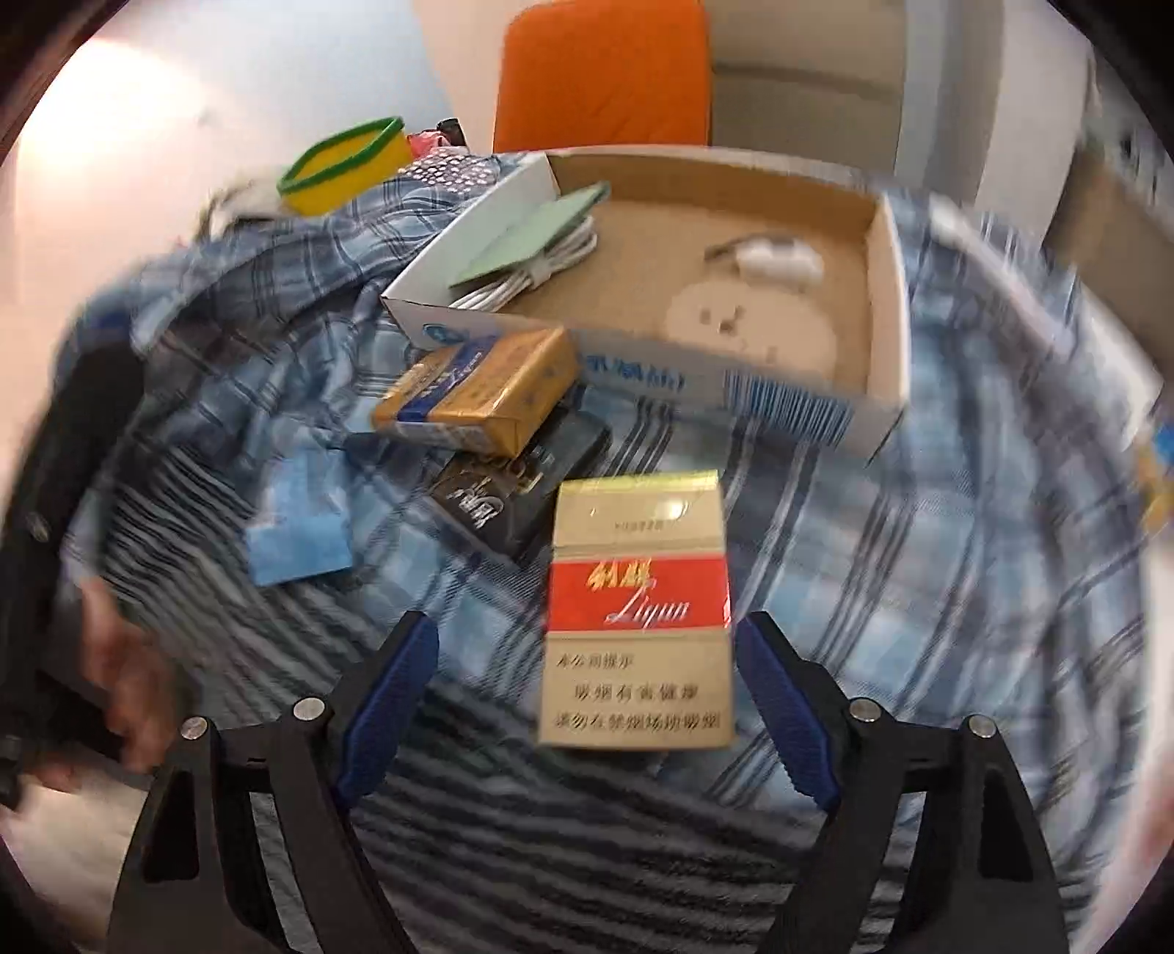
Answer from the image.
The cardboard box at <637, 671> less wide than 9.9 cm?
A: No
B: Yes
Answer: B: Yes
i need the depth for the plaid blanket at <960, 574>
A: 12.4 cm
B: 2.7 cm
C: 5.8 cm
Answer: A: 12.4 cm
What is the depth value of the cardboard box at <637, 671>?
A: 5.4 cm
B: 11.7 cm
C: 25.1 cm
D: 53.9 cm
Answer: B: 11.7 cm
